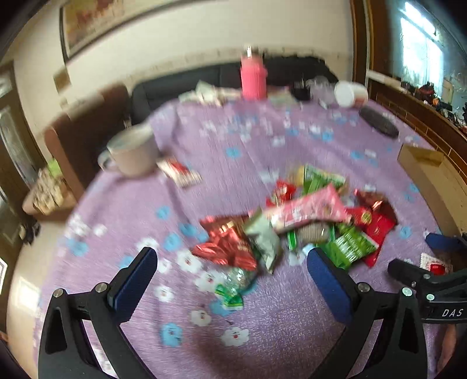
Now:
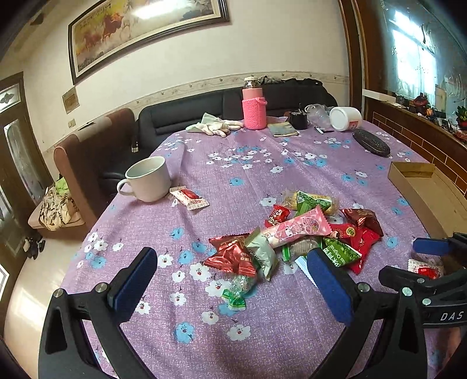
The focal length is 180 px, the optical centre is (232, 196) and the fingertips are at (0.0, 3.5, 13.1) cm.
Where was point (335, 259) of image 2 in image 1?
[352, 251]
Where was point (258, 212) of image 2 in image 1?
[258, 189]
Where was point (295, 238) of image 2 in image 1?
[303, 222]
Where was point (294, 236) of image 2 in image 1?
[302, 220]
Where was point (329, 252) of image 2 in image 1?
[345, 241]
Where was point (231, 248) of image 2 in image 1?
[226, 235]
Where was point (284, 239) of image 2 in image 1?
[290, 223]
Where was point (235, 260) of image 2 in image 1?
[232, 249]
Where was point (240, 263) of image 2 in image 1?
[237, 254]
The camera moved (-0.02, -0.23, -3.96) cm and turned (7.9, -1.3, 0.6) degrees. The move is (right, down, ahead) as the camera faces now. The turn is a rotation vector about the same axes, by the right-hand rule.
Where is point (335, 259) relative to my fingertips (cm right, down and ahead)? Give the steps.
In image 1: (352, 251)
Lens distortion: too large to triangulate
Depth ≈ 15.1 cm
Right of the camera ≈ 10.4 cm
Down from the camera ≈ 6.4 cm
From the fingertips = (right, down, depth) − fingertips = (10.4, 6.4, 15.1) − (0.0, 3.5, 13.1) = (10.4, 2.9, 2.0) cm
Between the fingers? no
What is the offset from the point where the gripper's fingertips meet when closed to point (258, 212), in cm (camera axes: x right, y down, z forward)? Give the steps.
In image 1: (258, 189)
Lens distortion: small
Corrected for the turn = (258, 189) rotated by (-7.9, 1.3, -0.6) degrees = (262, 214)
Parallax in x = 262 − 258 = 4 px, too small to triangulate
Depth ≈ 26.8 cm
Right of the camera = (x − centre x) × depth ÷ focal length = (258 − 232) × 26.8 ÷ 180 = 3.9 cm
Down from the camera = (y − centre y) × depth ÷ focal length = (212 − 196) × 26.8 ÷ 180 = 2.4 cm
From the fingertips = (right, down, depth) − fingertips = (3.9, 2.4, 26.8) − (0.0, 3.5, 13.1) = (3.9, -1.1, 13.7) cm
Between the fingers? no
